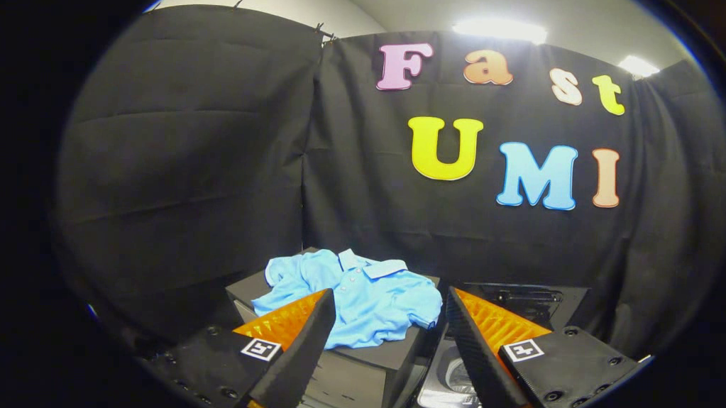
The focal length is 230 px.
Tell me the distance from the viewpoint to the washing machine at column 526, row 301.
38.6 centimeters
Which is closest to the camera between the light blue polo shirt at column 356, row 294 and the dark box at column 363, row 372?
the dark box
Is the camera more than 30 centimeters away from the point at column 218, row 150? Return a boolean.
true
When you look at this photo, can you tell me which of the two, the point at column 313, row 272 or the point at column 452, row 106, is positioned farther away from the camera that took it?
the point at column 452, row 106
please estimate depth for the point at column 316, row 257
54.1 centimeters
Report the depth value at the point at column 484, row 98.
82.5 centimeters
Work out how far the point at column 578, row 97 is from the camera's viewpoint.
60.1 centimeters
